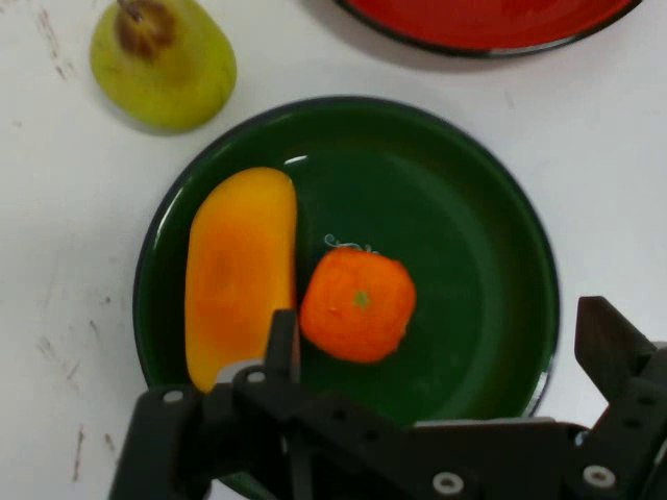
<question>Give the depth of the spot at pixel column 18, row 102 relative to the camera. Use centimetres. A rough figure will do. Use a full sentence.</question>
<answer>The camera is separated from the spot at pixel column 18, row 102 by 40 centimetres.</answer>
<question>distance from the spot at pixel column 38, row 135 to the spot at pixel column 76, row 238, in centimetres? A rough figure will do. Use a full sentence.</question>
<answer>Taking depth into account, the spot at pixel column 38, row 135 and the spot at pixel column 76, row 238 are 7 centimetres apart.</answer>
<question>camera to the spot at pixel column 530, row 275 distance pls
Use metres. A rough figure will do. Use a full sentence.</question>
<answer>From where the picture was taken, the spot at pixel column 530, row 275 is about 0.33 metres away.</answer>
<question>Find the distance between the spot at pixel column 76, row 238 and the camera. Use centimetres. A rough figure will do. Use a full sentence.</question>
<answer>The spot at pixel column 76, row 238 sits 38 centimetres from the camera.</answer>
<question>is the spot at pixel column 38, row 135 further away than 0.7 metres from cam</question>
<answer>No</answer>
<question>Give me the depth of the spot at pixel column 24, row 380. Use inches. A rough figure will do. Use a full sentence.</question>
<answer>The range from the camera to the spot at pixel column 24, row 380 is 14 inches.</answer>
